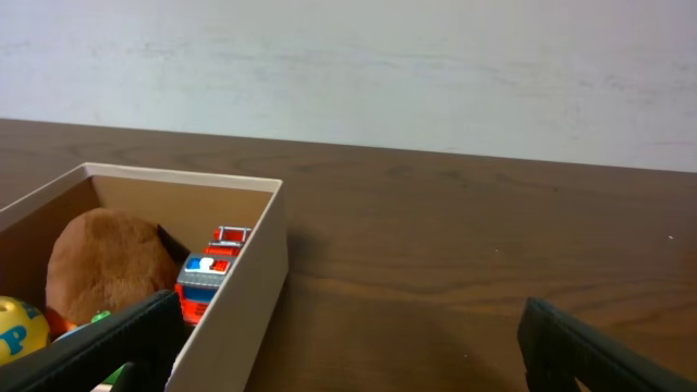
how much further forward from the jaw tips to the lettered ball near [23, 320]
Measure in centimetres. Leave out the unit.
8.5

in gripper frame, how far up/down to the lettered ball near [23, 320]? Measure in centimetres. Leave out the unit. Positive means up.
-8.3

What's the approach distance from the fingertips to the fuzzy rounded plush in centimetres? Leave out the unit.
12.8

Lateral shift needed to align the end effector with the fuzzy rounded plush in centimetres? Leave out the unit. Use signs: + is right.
-16.2

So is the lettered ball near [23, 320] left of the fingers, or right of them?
left

